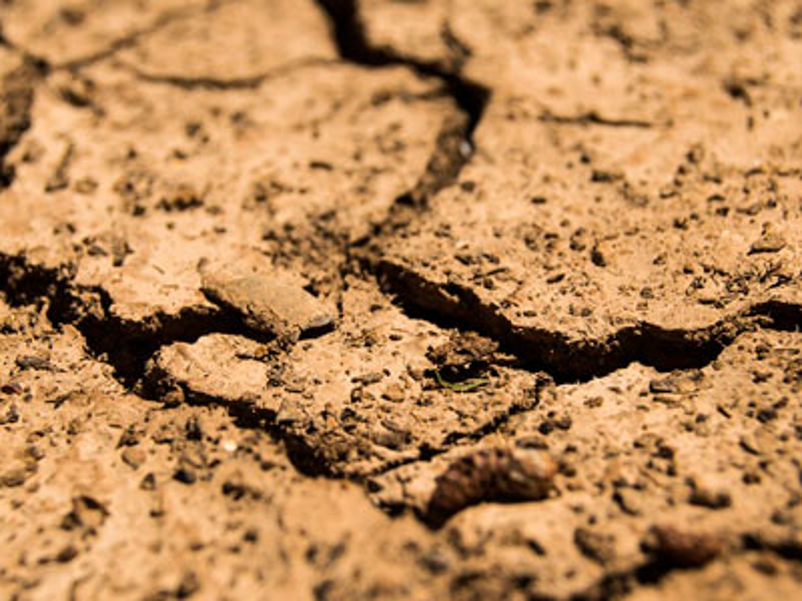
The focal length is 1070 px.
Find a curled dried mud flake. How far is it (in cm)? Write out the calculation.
Position in the image: (492, 479)
Edges: (428, 503), (556, 463)
Size in the image = √((556 - 428)² + (503 - 463)²) = 134 px
Physical size ≈ 2.0 cm
Depth = focal length × physical size / size in the image = 1070 × 2.0 / 134 = 16.0 cm
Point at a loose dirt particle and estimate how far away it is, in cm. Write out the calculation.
Position in the image: (267, 301)
Edges: (201, 273), (329, 325)
Size in the image = √((329 - 201)² + (325 - 273)²) = 138 px
Physical size ≈ 2.4 cm
Depth = focal length × physical size / size in the image = 1070 × 2.4 / 138 = 18.6 cm
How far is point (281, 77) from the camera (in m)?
0.242
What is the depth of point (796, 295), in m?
0.178
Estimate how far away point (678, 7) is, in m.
0.252
